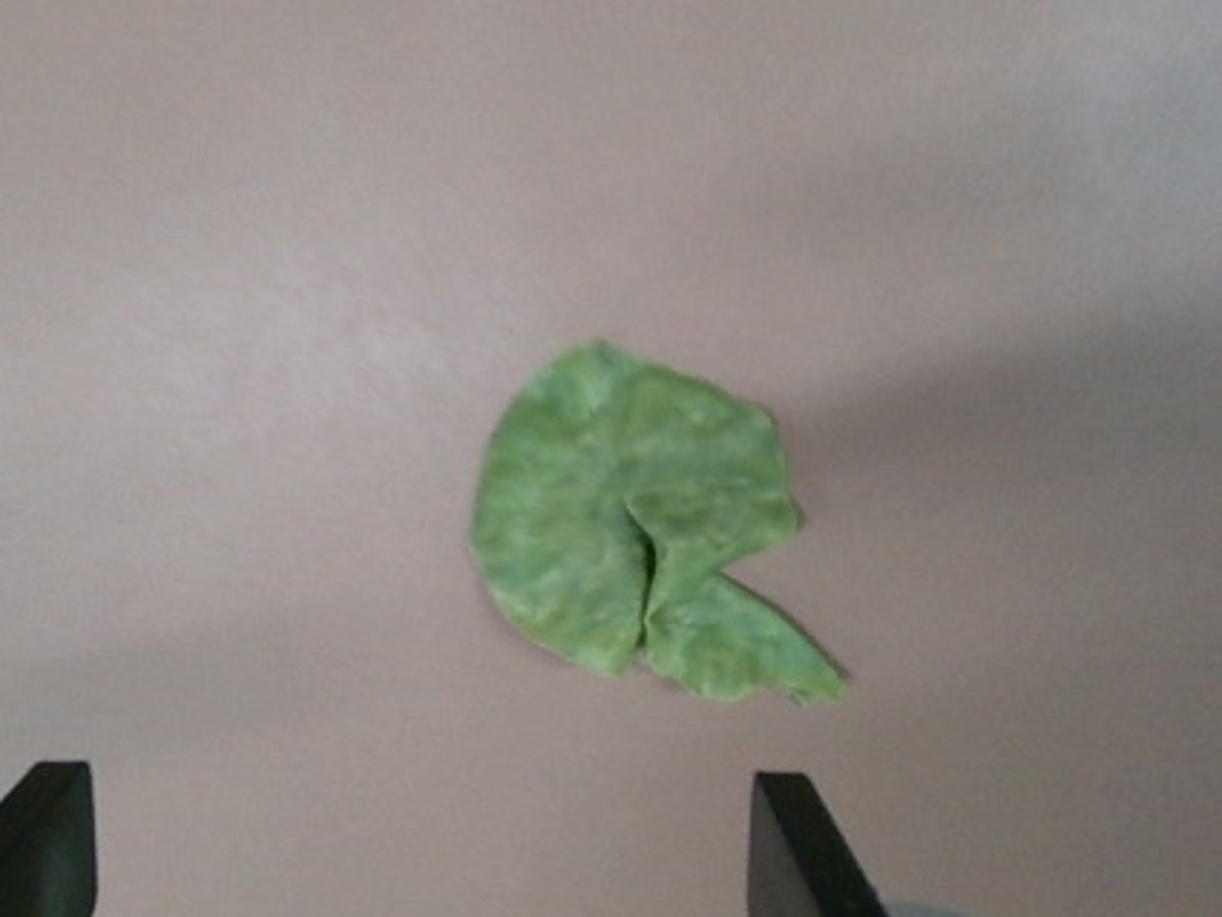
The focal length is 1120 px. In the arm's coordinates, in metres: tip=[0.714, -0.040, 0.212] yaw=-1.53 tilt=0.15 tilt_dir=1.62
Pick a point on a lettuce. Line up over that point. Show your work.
Lettuce: at (634, 527)
Going straight down, the gripper lands at: (559, 536)
Gap right in the image ≈ 0.024 m
Gap up in the image ≈ 0.004 m
Image right, in the arm's axes = (cos(yaw), sin(yaw)) = (cos(-1.53), sin(-1.53)) = (0.041, -0.999)
Image up, in the arm's axes = (-sin(yaw), cos(yaw)) = (0.999, 0.041)
Move = gap right * image right + gap up * image up = 0.024 * (0.041, -0.999) + 0.004 * (0.999, 0.041) = (0.005, -0.024) m
Goal = tip + move = (0.714, -0.040) + (0.005, -0.024) = (0.719, -0.064) m
Distance to move = sqrt(0.005^2 + (-0.024)^2) = 0.025 m
Lined up to begin with (within 0.02 m)? 0.025 >= 0.02, so no
